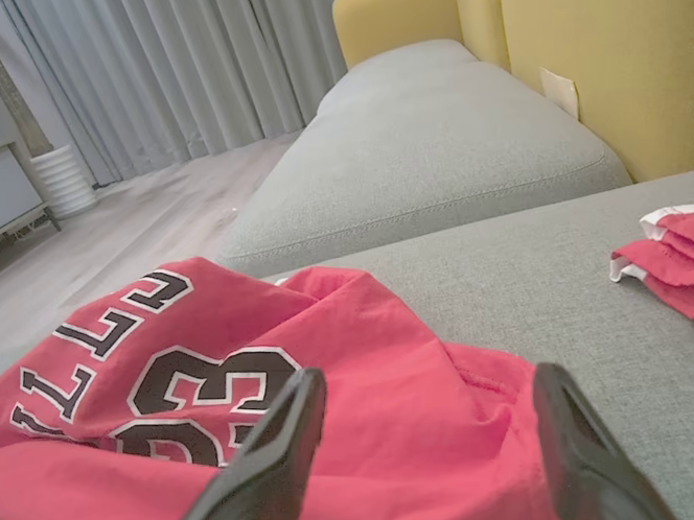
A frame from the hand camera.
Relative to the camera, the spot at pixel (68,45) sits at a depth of 12 ft.
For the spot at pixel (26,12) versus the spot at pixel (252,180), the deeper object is the spot at pixel (26,12).
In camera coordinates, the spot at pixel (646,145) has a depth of 2 ft.
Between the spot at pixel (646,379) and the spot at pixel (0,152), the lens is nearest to the spot at pixel (646,379).
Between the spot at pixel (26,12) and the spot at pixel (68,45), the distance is 1 ft.
